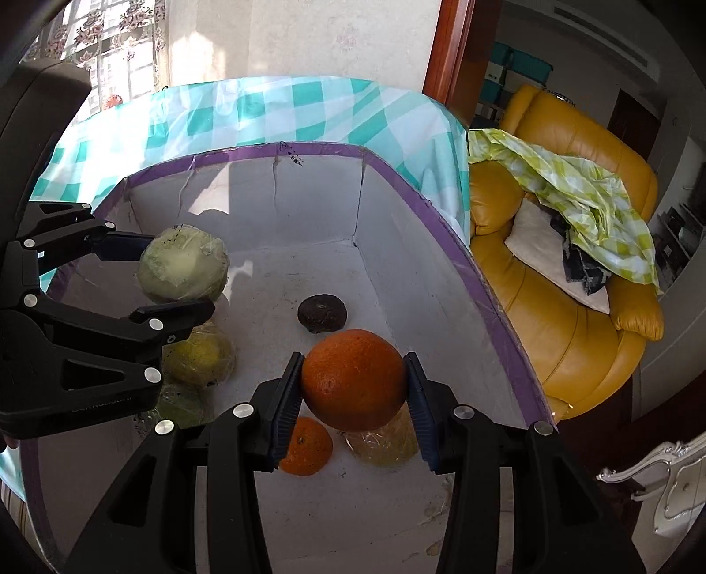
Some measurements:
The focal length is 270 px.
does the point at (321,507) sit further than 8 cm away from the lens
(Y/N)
Y.
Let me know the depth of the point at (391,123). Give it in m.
The camera is 0.255 m from the point at (391,123).
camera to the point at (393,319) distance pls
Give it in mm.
The camera is 235 mm from the point at (393,319).
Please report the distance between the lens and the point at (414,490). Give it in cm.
Its depth is about 15.4 cm.
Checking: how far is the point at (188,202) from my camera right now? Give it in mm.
Maybe 221 mm.
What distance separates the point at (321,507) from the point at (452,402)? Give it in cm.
That's roughly 13.6 cm.
